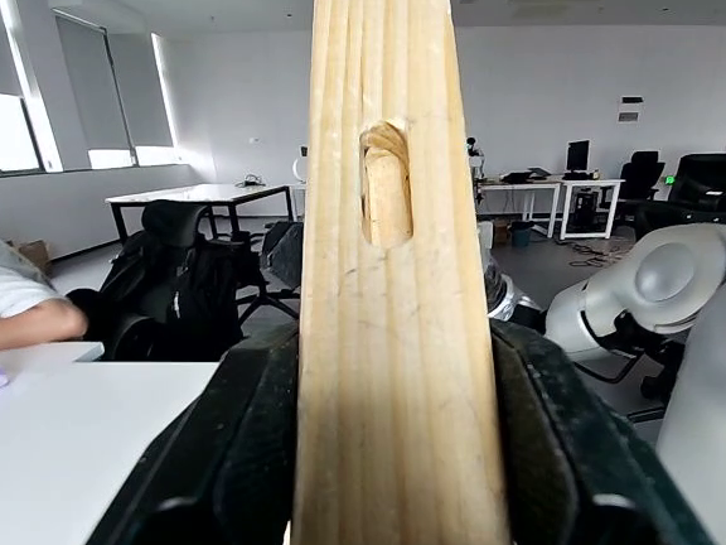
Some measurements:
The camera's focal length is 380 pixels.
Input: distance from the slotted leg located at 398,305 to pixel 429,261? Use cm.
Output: About 1.1 centimeters.
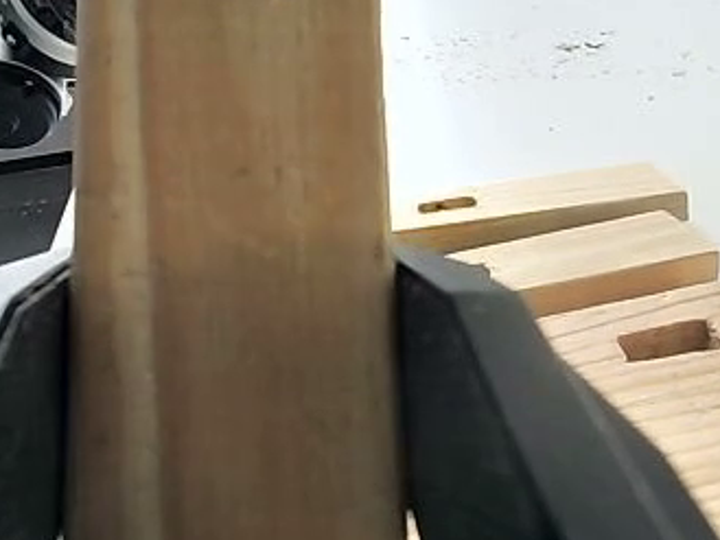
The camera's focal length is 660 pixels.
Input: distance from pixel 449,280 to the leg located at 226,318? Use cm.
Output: About 2.8 centimeters.
